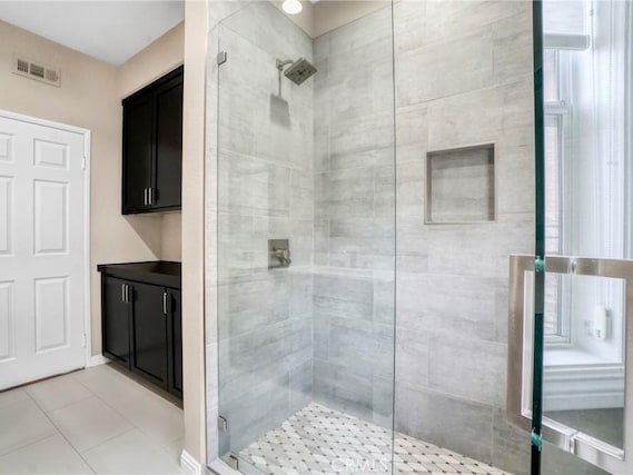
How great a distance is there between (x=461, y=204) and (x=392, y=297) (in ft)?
2.04

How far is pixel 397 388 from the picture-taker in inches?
73.4

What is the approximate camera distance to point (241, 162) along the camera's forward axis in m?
1.64

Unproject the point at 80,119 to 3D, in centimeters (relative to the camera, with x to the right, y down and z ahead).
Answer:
(-200, -100, 259)

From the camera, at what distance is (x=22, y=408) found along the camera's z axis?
6.48ft

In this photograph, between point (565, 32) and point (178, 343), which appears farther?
point (178, 343)

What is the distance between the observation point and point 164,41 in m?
2.45

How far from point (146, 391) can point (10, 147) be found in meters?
2.05

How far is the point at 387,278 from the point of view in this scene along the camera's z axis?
5.61 ft

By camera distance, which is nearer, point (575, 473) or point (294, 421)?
point (575, 473)

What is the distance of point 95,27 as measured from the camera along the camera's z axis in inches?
89.4

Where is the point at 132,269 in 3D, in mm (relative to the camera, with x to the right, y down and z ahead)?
(-1452, 254, 2433)

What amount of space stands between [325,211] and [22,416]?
2266 mm

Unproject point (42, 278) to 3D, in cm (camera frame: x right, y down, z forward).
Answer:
(-215, 32, 239)

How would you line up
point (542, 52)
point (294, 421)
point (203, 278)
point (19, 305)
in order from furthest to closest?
1. point (19, 305)
2. point (294, 421)
3. point (203, 278)
4. point (542, 52)

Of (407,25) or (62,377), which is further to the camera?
(62,377)

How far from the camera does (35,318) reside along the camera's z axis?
236 cm

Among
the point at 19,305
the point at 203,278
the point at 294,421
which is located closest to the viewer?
the point at 203,278

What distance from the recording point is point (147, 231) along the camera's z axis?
119 inches

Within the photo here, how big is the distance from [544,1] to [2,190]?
3.12m

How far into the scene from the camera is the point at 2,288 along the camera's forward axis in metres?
2.20

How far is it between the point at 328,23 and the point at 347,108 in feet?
1.62

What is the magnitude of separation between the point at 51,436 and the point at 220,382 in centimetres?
110
